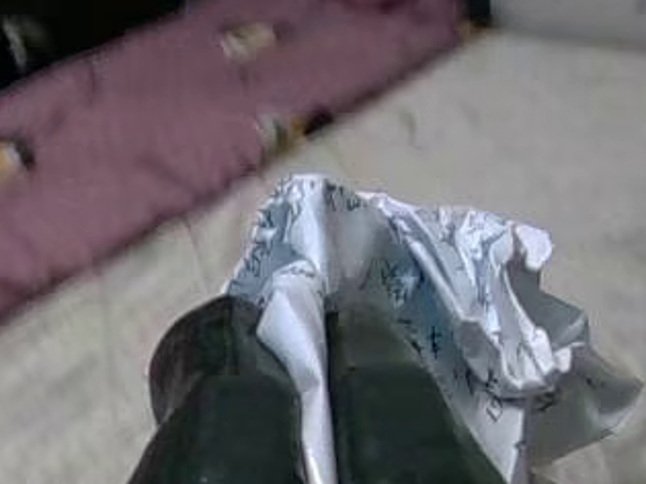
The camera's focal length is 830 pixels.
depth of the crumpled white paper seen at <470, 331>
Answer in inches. Approximately 4.5 inches.
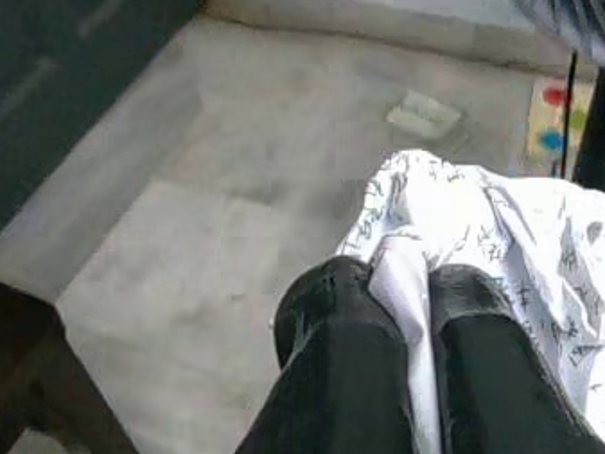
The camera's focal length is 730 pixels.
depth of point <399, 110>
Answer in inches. Approximately 48.7 inches.
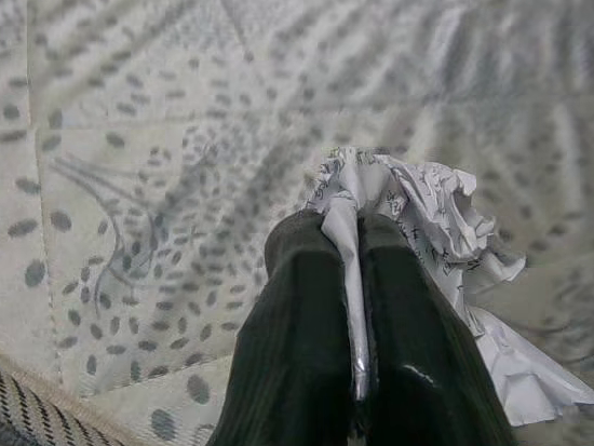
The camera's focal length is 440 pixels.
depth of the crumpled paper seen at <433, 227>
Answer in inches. Approximately 4.3 inches.
